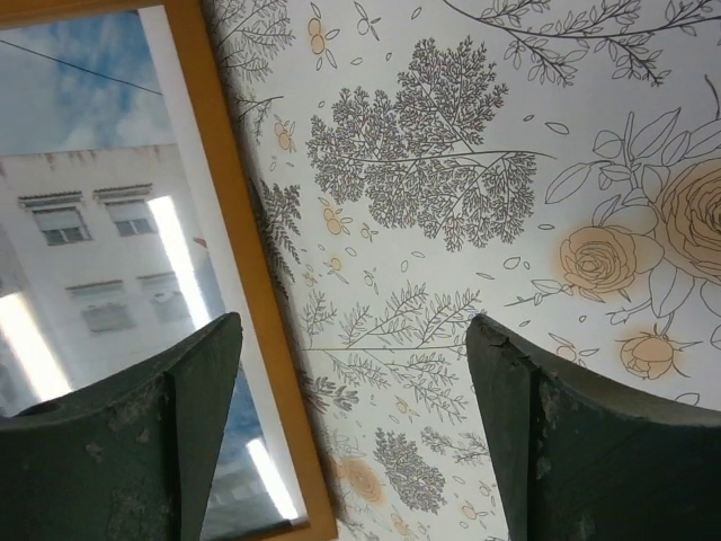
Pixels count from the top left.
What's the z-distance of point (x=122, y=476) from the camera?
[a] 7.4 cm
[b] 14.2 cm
[a]
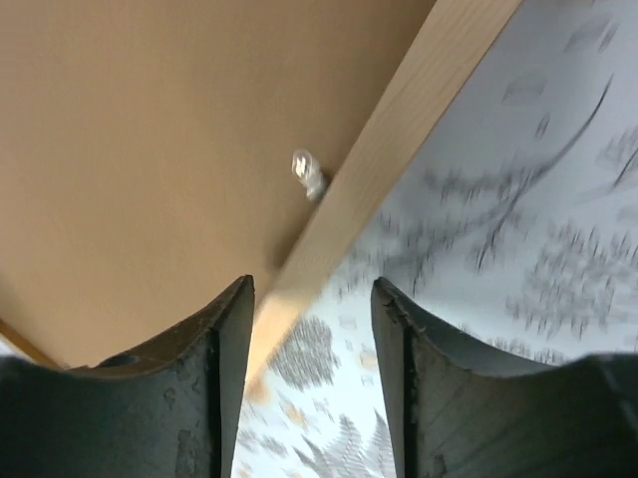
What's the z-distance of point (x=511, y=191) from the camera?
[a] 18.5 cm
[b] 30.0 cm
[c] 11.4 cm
[c]
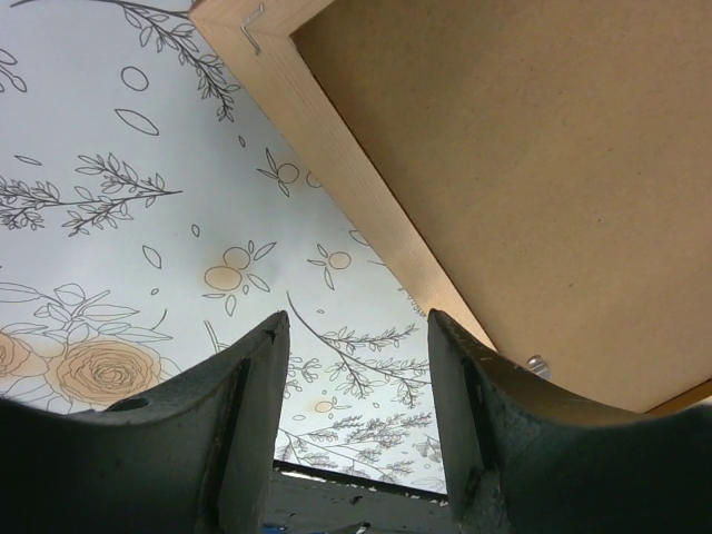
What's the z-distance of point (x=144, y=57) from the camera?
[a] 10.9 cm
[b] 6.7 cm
[a]
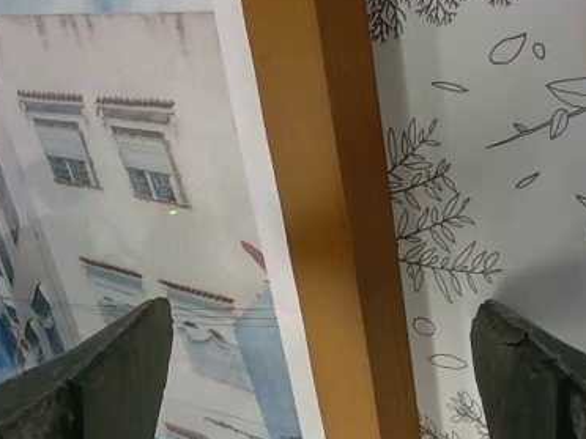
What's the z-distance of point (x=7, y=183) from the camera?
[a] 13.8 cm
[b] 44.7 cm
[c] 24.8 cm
[c]
